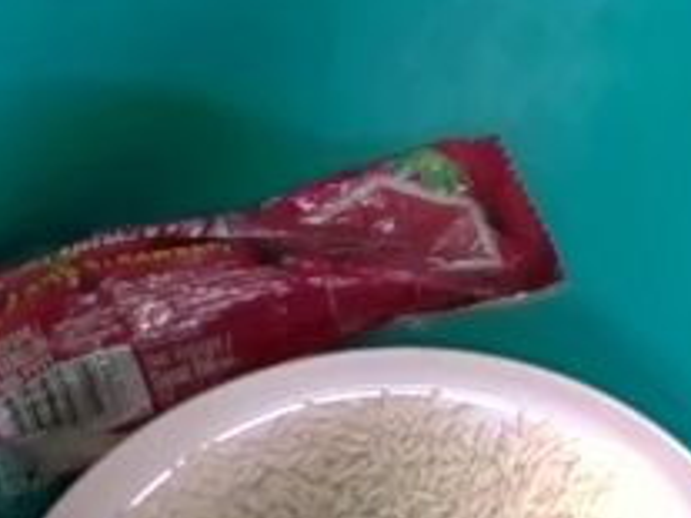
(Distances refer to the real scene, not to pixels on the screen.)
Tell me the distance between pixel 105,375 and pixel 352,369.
Estimated: 5.4 centimetres.

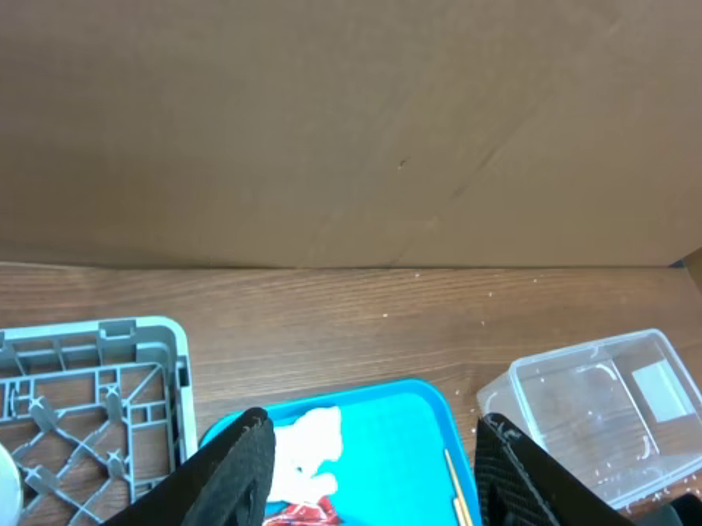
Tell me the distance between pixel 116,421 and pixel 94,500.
Estimated: 6.9 centimetres.

